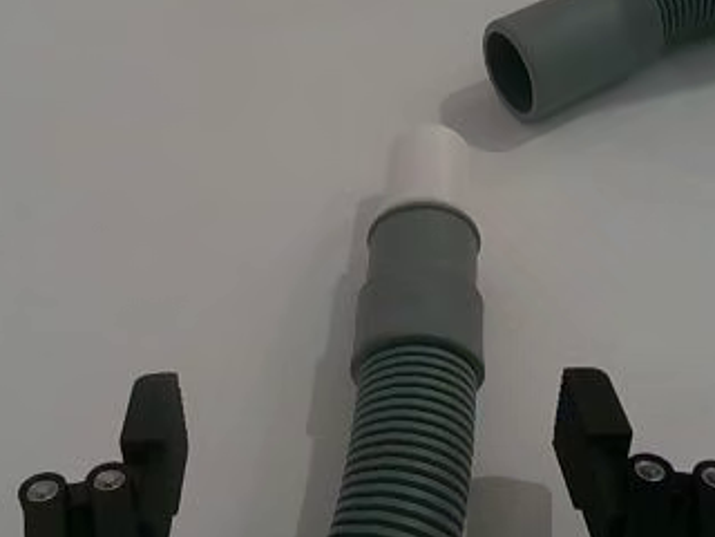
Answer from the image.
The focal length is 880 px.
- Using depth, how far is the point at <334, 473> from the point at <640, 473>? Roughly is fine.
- The 3D distance between the point at <334, 473> and the point at <640, 473> comes to 7 centimetres.
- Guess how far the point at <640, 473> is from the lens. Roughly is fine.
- Looking through the camera, the point at <640, 473> is about 14 centimetres away.
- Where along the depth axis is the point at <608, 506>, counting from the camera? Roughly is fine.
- The point at <608, 506> lies at roughly 14 centimetres from the camera.
